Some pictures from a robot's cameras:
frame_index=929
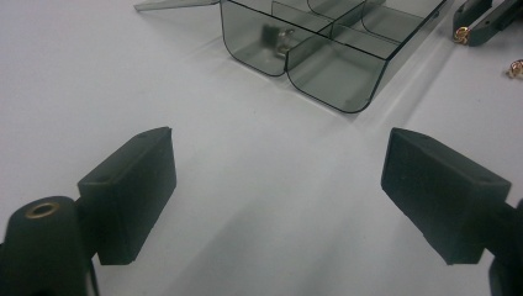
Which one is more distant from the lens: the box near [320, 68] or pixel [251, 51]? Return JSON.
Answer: {"answer": "pixel [251, 51]"}
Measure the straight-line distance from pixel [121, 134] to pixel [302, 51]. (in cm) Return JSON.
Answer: {"answer_cm": 12.0}
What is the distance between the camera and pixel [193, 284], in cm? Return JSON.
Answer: {"answer_cm": 10.5}
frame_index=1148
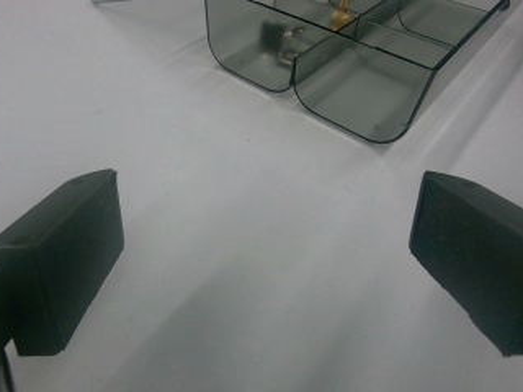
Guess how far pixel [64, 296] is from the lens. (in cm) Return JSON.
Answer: {"answer_cm": 6.9}
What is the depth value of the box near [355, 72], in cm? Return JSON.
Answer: {"answer_cm": 15.5}
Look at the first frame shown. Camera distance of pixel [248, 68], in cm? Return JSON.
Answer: {"answer_cm": 20.7}
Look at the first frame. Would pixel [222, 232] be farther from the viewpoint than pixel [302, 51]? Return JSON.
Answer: {"answer": false}
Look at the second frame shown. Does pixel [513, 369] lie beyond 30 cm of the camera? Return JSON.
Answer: {"answer": false}
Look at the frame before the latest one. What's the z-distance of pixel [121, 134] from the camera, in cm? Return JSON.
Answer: {"answer_cm": 15.6}
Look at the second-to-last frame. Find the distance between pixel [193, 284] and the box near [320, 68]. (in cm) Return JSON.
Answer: {"answer_cm": 13.5}
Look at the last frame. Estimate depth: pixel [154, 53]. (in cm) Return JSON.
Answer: {"answer_cm": 22.0}
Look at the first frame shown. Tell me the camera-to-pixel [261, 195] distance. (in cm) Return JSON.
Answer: {"answer_cm": 13.3}
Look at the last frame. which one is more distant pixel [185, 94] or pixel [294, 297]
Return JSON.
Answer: {"answer": "pixel [185, 94]"}
